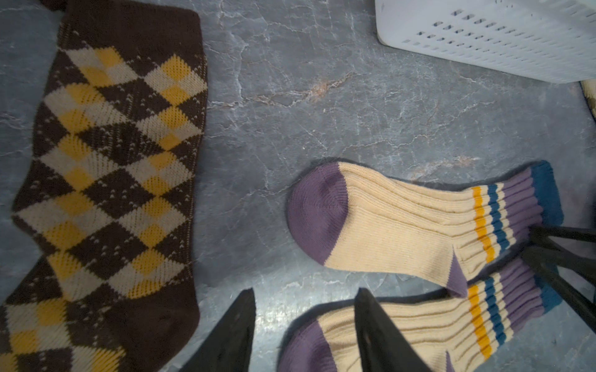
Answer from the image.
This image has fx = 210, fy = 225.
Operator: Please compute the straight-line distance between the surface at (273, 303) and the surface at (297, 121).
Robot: about 125 mm
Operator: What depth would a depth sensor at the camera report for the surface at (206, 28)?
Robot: about 145 mm
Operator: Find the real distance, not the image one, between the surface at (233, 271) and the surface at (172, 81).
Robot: about 119 mm
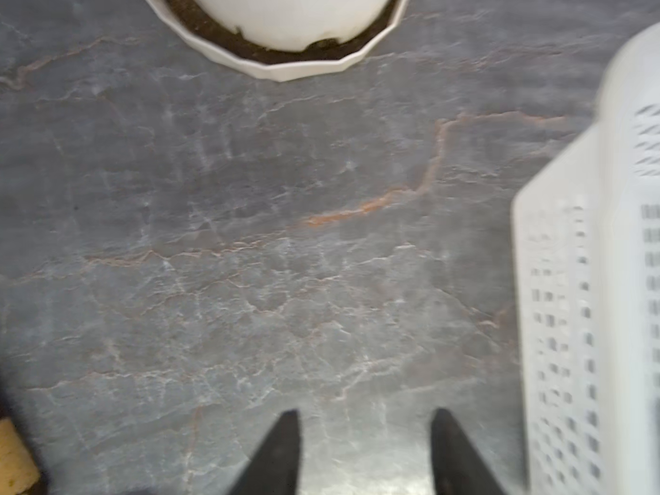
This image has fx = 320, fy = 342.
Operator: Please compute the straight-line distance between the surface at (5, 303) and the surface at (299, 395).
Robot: about 151 mm
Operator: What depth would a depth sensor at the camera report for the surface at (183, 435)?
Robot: about 178 mm
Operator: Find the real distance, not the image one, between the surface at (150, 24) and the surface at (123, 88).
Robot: about 36 mm
